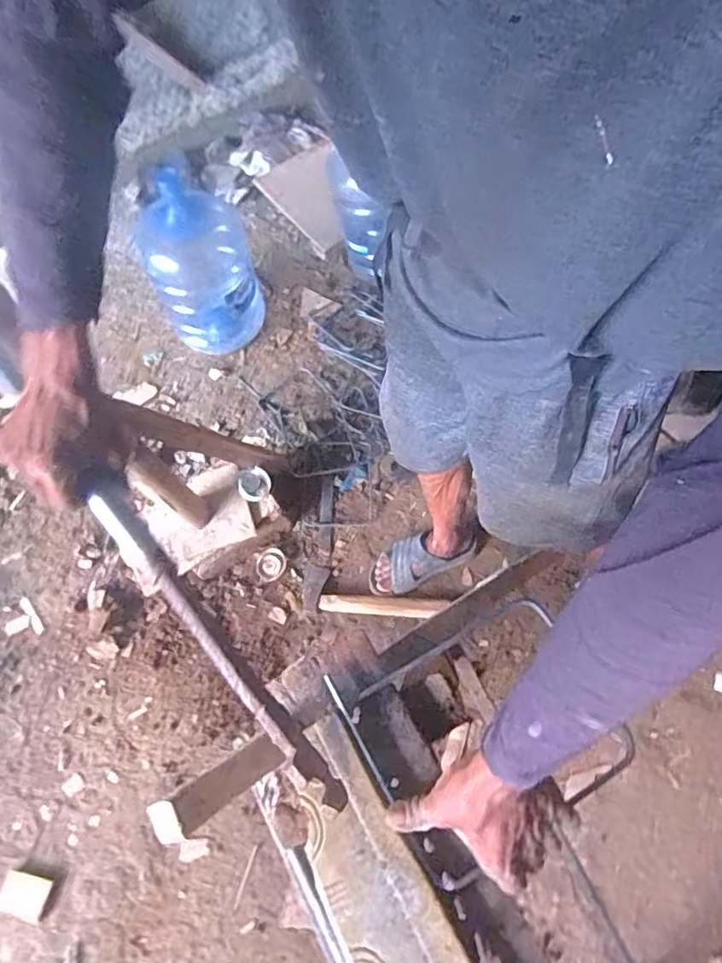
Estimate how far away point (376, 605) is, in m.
1.307
